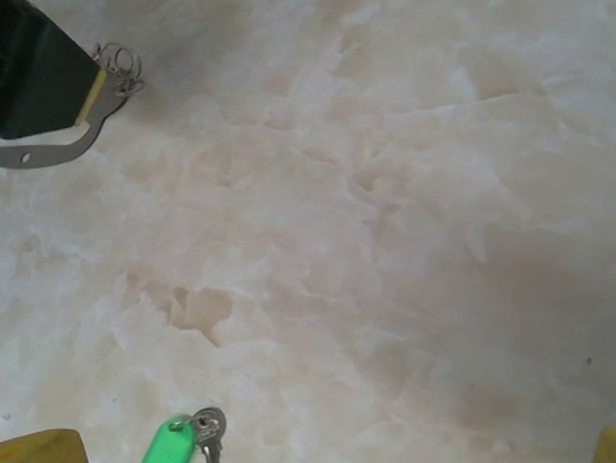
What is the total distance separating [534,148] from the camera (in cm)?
24.3

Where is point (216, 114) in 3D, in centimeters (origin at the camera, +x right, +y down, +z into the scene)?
(-5.8, -7.4, 33.4)

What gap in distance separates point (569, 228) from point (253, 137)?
0.183 metres

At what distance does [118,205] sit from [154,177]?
29 mm

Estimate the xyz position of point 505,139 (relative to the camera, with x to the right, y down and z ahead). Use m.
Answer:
(0.097, -0.045, 0.250)

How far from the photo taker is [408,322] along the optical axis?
228 mm

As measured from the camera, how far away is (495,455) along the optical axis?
7.55 inches

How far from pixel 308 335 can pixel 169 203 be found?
0.128 m

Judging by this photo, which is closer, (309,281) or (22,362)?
(309,281)

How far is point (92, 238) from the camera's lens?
0.326 m

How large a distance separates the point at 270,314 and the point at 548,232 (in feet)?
0.447

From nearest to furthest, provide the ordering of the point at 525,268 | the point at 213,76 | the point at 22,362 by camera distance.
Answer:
the point at 525,268 < the point at 22,362 < the point at 213,76

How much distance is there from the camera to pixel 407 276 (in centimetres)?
23.8

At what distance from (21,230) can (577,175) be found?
34.0 centimetres

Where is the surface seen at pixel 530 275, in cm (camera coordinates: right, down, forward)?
(9.7, 1.9, 21.7)

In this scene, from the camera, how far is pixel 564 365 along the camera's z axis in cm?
19.7

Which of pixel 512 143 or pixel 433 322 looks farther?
pixel 512 143

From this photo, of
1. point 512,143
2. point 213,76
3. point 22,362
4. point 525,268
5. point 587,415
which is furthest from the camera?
point 213,76

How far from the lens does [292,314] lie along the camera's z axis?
0.825 ft

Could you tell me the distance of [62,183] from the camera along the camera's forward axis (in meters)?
0.360

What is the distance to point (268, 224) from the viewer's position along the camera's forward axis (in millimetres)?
281

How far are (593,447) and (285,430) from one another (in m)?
0.126

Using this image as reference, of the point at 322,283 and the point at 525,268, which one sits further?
the point at 322,283
